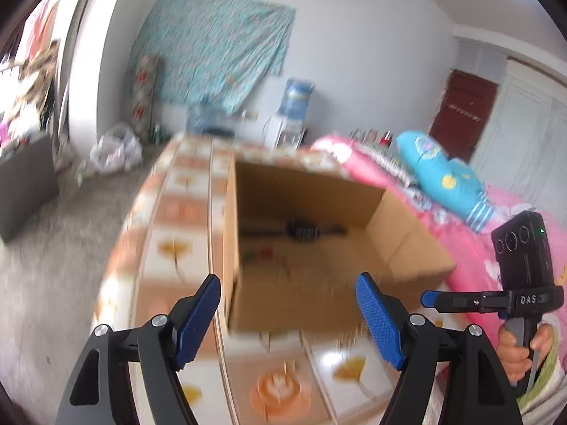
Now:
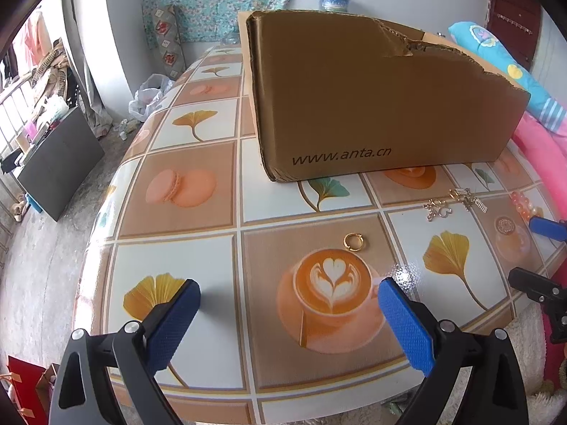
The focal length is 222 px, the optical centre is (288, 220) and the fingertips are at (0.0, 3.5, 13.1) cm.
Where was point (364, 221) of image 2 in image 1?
[296, 356]
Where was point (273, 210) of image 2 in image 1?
[242, 351]
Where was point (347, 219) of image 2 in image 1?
[286, 356]
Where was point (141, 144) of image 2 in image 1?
[130, 266]
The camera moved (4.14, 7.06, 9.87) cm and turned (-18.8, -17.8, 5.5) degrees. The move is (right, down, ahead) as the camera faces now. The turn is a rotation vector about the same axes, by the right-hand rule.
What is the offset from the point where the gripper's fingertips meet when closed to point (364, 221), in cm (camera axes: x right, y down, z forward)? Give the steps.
Same point in image 1: (296, 356)
Lens distortion: too large to triangulate
Depth by eye ≈ 14.0 cm
Right of the camera ≈ 5.0 cm
Down from the camera ≈ 0.1 cm
Offset = (right, down, depth) - fingertips = (5.0, 0.1, 14.0) - (0.0, 3.5, 13.1) = (5.0, -3.4, 0.9) cm
Between the fingers? no
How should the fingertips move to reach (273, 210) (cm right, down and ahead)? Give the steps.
Same point in image 1: (242, 351)
Lens distortion: too large to triangulate
Depth by eye ≈ 14.5 cm
Right of the camera = (x - centre x) × depth / focal length = (273 - 288) × 14.5 / 222 = -1.0 cm
Down from the camera = (y - centre y) × depth / focal length = (210 - 220) × 14.5 / 222 = -0.7 cm
Offset = (right, down, depth) - fingertips = (-1.0, -0.7, 14.5) - (0.0, 3.5, 13.1) = (-1.0, -4.2, 1.4) cm
Between the fingers? no
